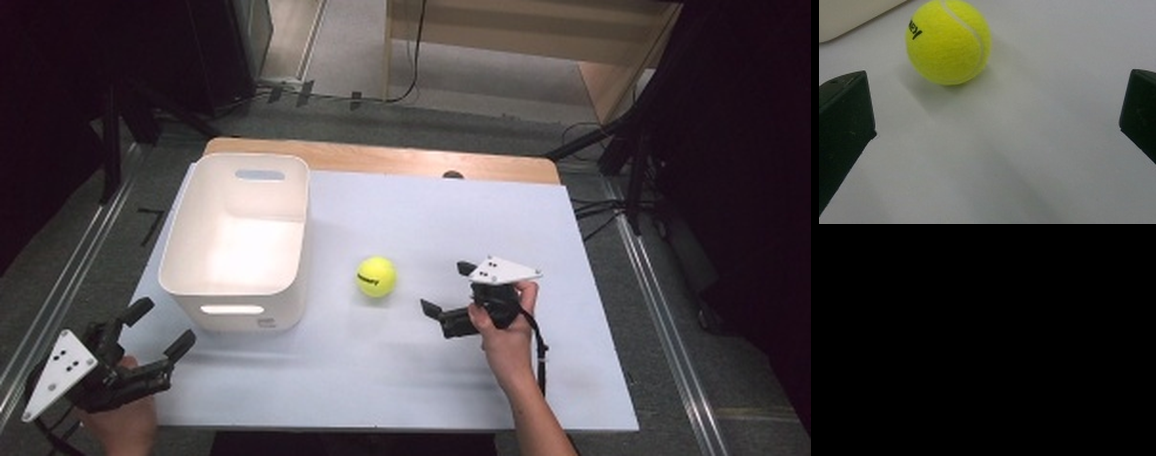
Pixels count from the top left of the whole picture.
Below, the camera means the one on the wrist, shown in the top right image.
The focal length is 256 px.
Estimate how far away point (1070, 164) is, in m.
0.166
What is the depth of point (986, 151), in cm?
17.7
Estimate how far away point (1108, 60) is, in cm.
22.4
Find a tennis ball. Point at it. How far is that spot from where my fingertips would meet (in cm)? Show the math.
Where the fingertips would meet: pixel (998, 98), depth ≈ 11.2 cm
Tennis ball: pixel (950, 40), depth ≈ 17.2 cm
Forward = object depth - fingertip depth = 17.2 - 11.2 = 6.0 cm
Right of the fingertips ≈ -2.8 cm
Down from the fingertips ≈ -3.6 cm
Distance = √(forward² + right² + down²) = √(6.0² + (-2.8)² + (-3.6)²) = 7.5 cm
